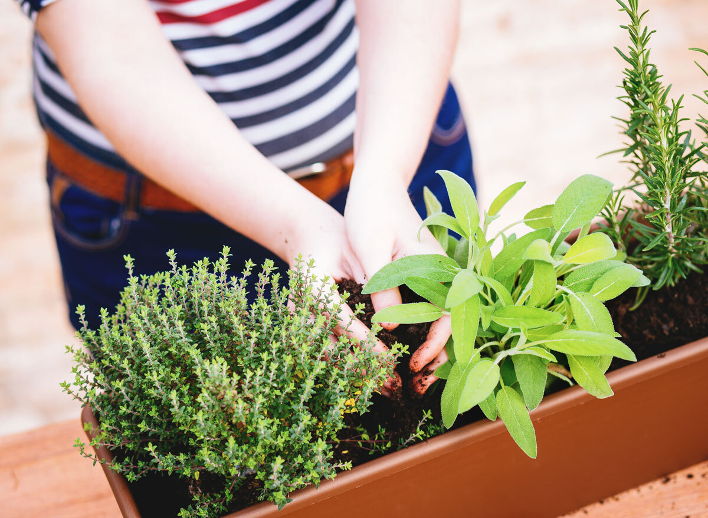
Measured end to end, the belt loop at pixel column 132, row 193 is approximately 48 millimetres.
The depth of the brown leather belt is 847 millimetres.
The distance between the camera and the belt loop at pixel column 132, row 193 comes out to 841 millimetres.
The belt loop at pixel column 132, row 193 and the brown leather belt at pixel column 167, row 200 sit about 34 millimetres from each other.
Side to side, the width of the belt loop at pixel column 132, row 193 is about 14 millimetres.
